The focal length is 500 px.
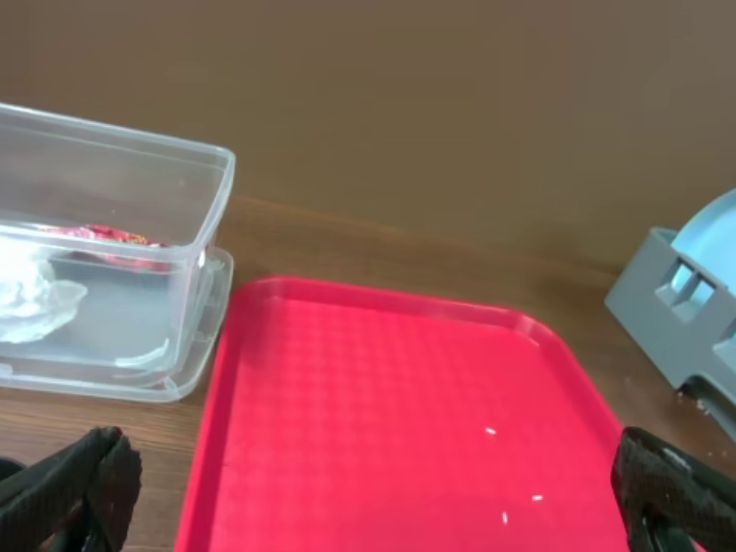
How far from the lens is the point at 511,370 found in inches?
16.66

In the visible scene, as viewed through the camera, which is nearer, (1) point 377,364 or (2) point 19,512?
(2) point 19,512

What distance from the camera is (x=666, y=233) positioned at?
0.547 meters

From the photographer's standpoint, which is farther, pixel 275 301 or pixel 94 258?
pixel 275 301

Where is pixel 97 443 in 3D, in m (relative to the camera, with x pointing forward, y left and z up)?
(0.085, 0.046, -0.029)

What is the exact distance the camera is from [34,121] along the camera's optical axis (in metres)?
0.394

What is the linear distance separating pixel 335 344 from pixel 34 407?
201 millimetres

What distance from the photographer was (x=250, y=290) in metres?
0.419

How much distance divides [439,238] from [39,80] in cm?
48.1

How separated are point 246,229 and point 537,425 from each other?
345mm

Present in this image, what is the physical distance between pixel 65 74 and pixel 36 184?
180 millimetres

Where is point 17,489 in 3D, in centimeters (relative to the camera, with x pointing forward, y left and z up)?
(6.8, 4.8, -2.9)

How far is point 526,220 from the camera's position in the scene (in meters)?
0.640

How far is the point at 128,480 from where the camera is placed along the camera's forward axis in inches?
3.67

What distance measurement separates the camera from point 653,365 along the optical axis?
49.4 cm

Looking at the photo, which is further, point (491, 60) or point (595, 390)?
point (491, 60)

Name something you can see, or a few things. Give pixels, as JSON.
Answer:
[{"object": "tub", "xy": [200, 200]}]

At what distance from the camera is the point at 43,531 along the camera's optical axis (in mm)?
71
